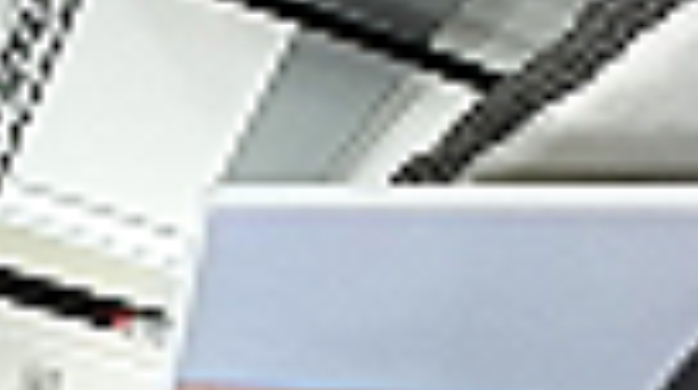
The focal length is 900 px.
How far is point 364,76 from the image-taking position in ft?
3.162

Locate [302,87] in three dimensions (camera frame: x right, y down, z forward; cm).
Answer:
(-5.0, -12.3, 102.1)

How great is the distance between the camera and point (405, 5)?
2.748ft

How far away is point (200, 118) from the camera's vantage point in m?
1.196

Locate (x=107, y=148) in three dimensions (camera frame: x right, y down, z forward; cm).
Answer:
(-35.6, -7.1, 136.8)

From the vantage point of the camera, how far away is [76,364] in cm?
289.9

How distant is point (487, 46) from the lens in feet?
3.010

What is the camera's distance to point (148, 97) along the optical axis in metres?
1.191

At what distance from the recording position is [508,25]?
34.43 inches

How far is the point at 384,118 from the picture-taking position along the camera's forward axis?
1.100 metres

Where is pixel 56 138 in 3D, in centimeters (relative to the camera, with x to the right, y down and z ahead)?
(-43.7, -8.7, 138.5)

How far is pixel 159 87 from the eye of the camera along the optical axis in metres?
1.152
